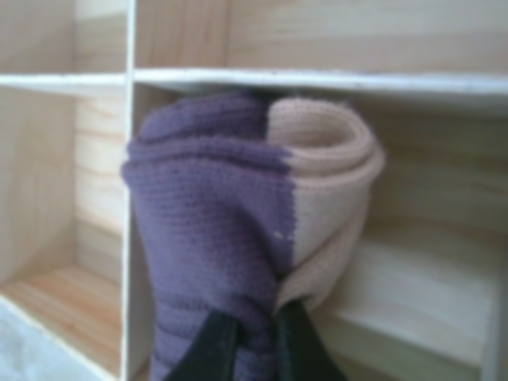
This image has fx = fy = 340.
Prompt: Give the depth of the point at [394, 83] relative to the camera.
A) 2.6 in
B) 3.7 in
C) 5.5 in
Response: A

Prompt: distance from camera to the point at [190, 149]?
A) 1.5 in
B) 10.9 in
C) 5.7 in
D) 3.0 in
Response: D

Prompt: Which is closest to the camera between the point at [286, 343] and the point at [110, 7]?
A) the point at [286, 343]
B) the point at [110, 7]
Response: A

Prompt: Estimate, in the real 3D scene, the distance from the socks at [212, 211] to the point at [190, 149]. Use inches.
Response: 0.6 in

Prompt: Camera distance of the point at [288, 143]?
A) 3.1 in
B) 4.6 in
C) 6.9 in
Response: A

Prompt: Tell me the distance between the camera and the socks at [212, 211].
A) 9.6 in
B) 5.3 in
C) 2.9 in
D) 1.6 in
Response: C

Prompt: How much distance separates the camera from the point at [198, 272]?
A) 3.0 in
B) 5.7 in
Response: A

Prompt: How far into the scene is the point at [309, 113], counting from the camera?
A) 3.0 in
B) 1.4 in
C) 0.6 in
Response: A

